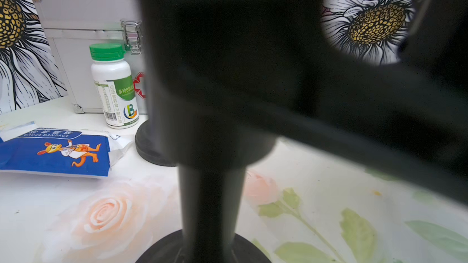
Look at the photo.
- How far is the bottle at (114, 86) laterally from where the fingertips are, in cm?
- Left by 12.9 centimeters
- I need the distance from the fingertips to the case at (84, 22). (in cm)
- 32.3 centimeters
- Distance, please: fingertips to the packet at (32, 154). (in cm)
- 20.8 centimeters
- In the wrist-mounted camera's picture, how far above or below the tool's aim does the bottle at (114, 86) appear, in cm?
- Up by 4.7 centimeters
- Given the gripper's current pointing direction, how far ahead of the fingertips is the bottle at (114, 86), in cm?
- 21.1 centimeters
